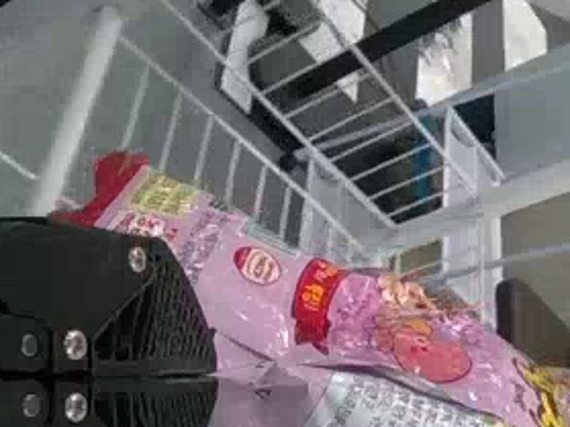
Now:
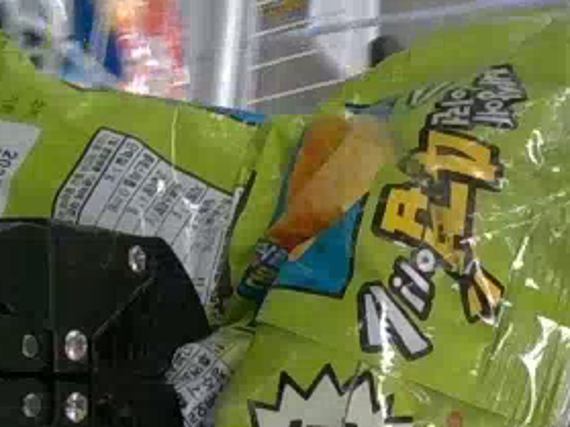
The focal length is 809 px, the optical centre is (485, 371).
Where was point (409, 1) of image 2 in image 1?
[529, 234]
